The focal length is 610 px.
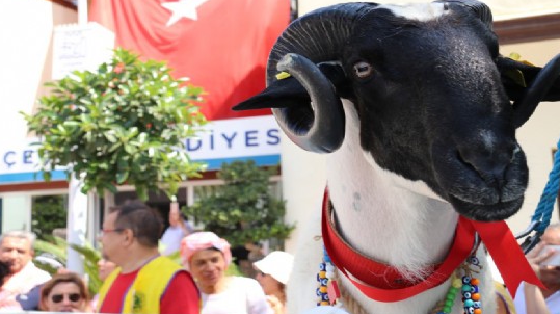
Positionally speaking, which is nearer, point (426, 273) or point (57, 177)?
point (426, 273)

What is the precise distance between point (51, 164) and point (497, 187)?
6797 mm

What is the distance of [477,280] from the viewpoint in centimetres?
177

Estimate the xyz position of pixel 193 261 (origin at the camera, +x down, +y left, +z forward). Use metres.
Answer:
(0.76, 0.62, 4.46)

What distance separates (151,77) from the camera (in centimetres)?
739

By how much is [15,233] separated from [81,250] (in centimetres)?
230

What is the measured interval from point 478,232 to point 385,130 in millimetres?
445

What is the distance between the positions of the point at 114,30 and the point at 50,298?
8.24m

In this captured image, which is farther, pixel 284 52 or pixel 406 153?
pixel 284 52

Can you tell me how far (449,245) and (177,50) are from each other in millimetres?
9964

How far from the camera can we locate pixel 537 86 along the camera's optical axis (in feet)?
5.03

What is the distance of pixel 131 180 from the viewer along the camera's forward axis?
23.5 feet

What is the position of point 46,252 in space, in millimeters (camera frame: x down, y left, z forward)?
(1473, 3625, 9573)

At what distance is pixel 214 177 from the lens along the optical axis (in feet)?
39.5

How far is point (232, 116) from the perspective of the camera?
10.8 meters

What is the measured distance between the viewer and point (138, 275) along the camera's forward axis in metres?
3.80

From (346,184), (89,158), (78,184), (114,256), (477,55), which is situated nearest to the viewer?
(477,55)

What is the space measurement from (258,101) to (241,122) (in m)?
8.99

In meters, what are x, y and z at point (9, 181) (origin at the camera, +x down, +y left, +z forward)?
(0.48, 5.35, 12.22)

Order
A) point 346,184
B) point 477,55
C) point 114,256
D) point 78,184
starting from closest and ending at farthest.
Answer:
point 477,55
point 346,184
point 114,256
point 78,184

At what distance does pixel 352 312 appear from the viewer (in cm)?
180

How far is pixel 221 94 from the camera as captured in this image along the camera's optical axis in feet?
35.3

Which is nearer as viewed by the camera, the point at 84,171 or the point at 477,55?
the point at 477,55
